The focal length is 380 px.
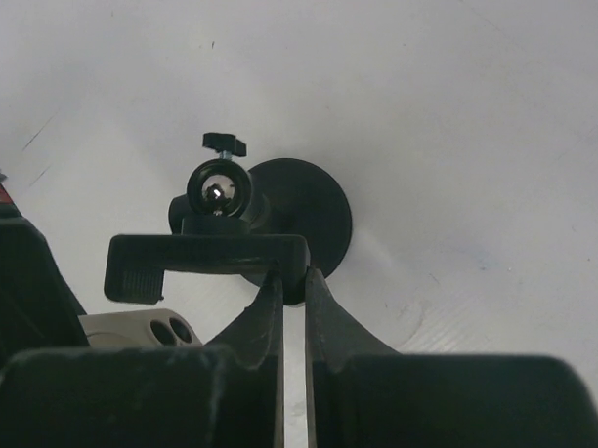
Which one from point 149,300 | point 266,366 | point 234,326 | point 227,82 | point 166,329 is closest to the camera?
point 266,366

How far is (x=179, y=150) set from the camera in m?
0.371

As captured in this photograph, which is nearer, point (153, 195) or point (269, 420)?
point (269, 420)

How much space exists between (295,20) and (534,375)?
385 millimetres

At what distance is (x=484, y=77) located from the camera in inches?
12.27

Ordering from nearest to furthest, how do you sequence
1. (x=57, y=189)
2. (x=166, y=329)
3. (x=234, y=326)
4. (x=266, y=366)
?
(x=266, y=366)
(x=234, y=326)
(x=166, y=329)
(x=57, y=189)

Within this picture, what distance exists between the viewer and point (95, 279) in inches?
14.84

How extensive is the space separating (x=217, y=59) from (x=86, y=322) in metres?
0.309

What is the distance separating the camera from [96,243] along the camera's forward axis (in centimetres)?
38.2

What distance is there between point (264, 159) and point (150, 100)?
14.0 cm

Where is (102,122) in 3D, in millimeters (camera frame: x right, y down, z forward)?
(-205, -106, 397)

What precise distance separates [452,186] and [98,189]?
1.113 feet

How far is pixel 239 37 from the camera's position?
370 mm

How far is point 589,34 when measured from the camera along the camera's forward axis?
29.7 cm

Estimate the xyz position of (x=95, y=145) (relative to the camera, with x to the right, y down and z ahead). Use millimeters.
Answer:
(-212, -81, 396)

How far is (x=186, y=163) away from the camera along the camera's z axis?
0.368 metres

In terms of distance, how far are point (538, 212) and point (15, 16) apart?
58.2 centimetres

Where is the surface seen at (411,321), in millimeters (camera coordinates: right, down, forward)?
(90, 78, 302)

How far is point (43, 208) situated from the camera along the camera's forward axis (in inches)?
15.87

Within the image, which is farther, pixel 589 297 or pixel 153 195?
pixel 153 195

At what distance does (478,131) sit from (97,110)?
371 mm

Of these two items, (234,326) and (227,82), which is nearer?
(234,326)

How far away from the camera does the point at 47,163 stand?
408 mm
